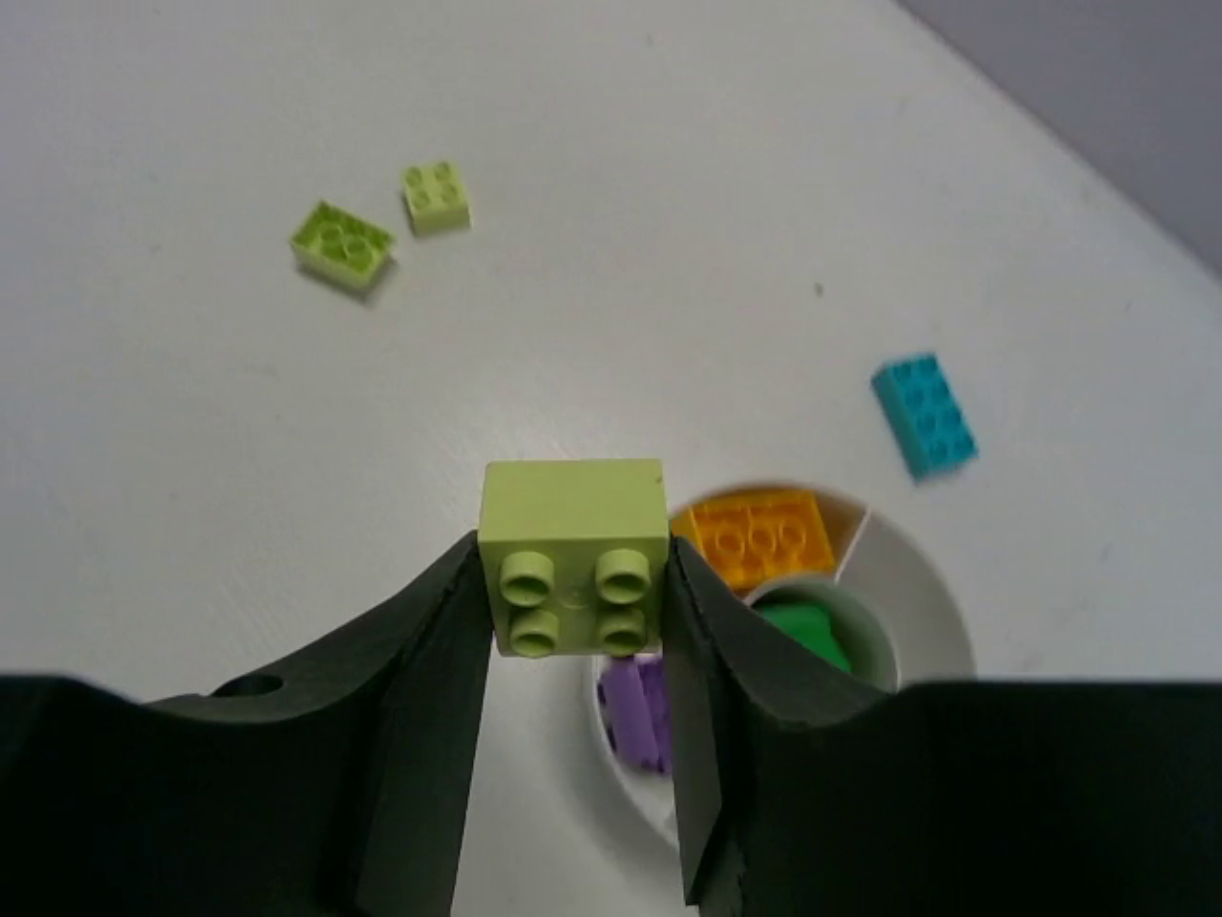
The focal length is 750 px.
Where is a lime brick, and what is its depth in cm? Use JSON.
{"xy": [575, 533], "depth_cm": 13.0}
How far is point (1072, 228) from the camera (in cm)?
47.5
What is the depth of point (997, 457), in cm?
41.9
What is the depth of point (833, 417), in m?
0.417
